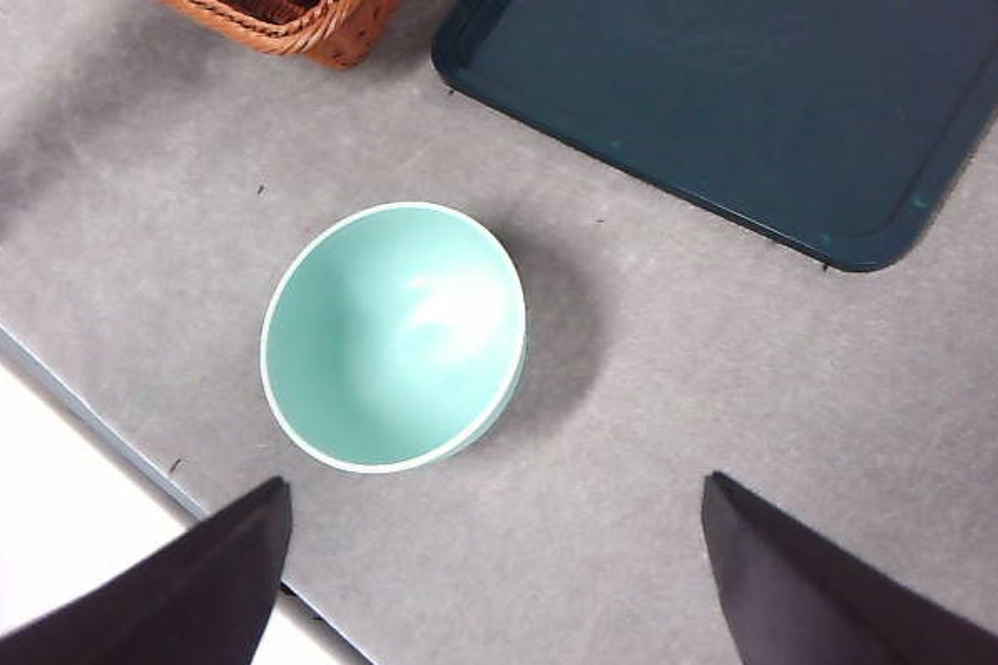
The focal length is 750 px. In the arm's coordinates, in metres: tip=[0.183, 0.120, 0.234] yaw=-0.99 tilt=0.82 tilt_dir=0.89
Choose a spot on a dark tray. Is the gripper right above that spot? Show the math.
Dark tray: pixel (804, 74)
Spot straight below the gripper: (652, 584)
Gap right in the picture ~ 0.088 m
Gap up in the picture ~ 0.228 m
Picture right, in the arm's axes = (cos(yaw), sin(yaw)) = (cos(-0.99), sin(-0.99)) = (0.549, -0.836)
Picture up, in the arm's axes = (-sin(yaw), cos(yaw)) = (0.836, 0.549)
Move = gap right * picture right + gap up * picture up = 0.088 * (0.549, -0.836) + 0.228 * (0.836, 0.549) = (0.239, 0.052) m
Target = tip + move = (0.183, 0.120) + (0.239, 0.052) = (0.422, 0.172) m
Distance to move = sqrt(0.239**2 + 0.052**2) = 0.245 m
Lined up (within 0.02 m)? 0.245 >= 0.02, so no
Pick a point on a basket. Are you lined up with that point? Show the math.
Basket: pixel (336, 29)
Spot straight below the gripper: (652, 584)
Gap right in the picture ~ -0.132 m
Gap up in the picture ~ 0.262 m
Picture right, in the arm's axes = (cos(yaw), sin(yaw)) = (cos(-0.99), sin(-0.99)) = (0.549, -0.836)
Picture up, in the arm's axes = (-sin(yaw), cos(yaw)) = (0.836, 0.549)
Move = gap right * picture right + gap up * picture up = -0.132 * (0.549, -0.836) + 0.262 * (0.836, 0.549) = (0.147, 0.254) m
Target = tip + move = (0.183, 0.120) + (0.147, 0.254) = (0.330, 0.374) m
Distance to move = sqrt(0.147**2 + 0.254**2) = 0.293 m
Lined up (within 0.02 m)? 0.293 >= 0.02, so no
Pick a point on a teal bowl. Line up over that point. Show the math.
Teal bowl: pixel (392, 341)
Spot straight below the gripper: (652, 584)
Gap right in the picture ~ -0.117 m
Gap up in the picture ~ 0.113 m
Picture right, in the arm's axes = (cos(yaw), sin(yaw)) = (cos(-0.99), sin(-0.99)) = (0.549, -0.836)
Picture up, in the arm's axes = (-sin(yaw), cos(yaw)) = (0.836, 0.549)
Move = gap right * picture right + gap up * picture up = -0.117 * (0.549, -0.836) + 0.113 * (0.836, 0.549) = (0.030, 0.160) m
Target = tip + move = (0.183, 0.120) + (0.030, 0.160) = (0.213, 0.280) m
Distance to move = sqrt(0.030**2 + 0.160**2) = 0.163 m
Already lined up (within 0.02 m)? 0.163 >= 0.02, so no
